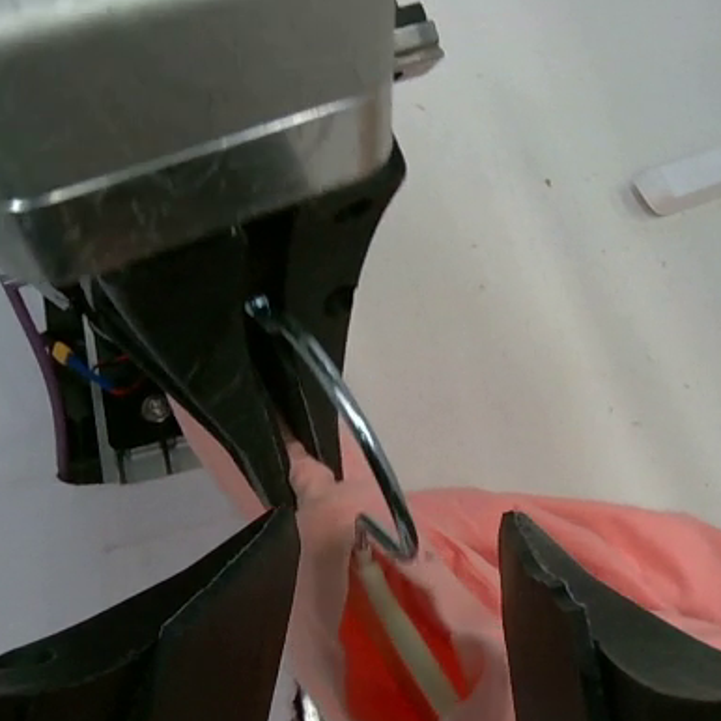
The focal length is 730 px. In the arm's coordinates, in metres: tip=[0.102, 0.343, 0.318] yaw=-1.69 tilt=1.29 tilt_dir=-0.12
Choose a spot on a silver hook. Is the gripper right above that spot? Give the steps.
Silver hook: pixel (404, 548)
Spot straight below the gripper: (402, 558)
Gap right in the image ≈ 0.001 m
Gap up in the image ≈ 0.003 m
Image right, in the arm's axes = (cos(yaw), sin(yaw)) = (cos(-1.69), sin(-1.69)) = (-0.119, -0.993)
Image up, in the arm's axes = (-sin(yaw), cos(yaw)) = (0.993, -0.119)
Move = gap right × image right + gap up × image up = 0.001 × (-0.119, -0.993) + 0.003 × (0.993, -0.119) = (0.003, -0.001) m
New position = tip + move = (0.102, 0.343) + (0.003, -0.001) = (0.105, 0.342) m
Distance to move = √(0.003² + (-0.001)²) = 0.003 m
Lined up (within 0.02 m)? 0.003 < 0.02, so yes
